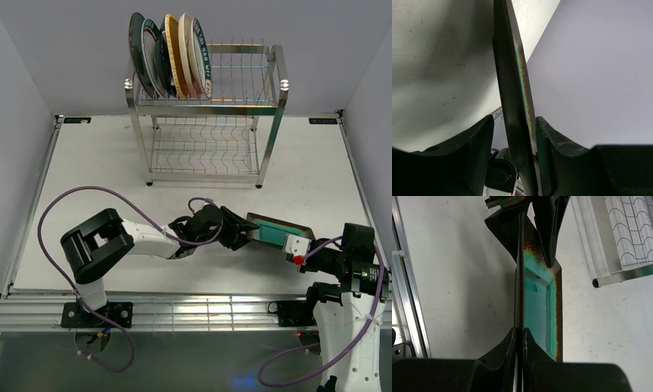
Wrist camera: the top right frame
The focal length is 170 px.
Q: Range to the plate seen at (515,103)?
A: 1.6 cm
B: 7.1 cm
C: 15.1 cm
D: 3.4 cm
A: C
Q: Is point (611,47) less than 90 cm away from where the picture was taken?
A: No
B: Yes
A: B
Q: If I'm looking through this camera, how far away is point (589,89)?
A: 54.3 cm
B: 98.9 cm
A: A
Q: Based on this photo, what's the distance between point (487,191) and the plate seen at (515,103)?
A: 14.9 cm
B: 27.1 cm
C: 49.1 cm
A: B
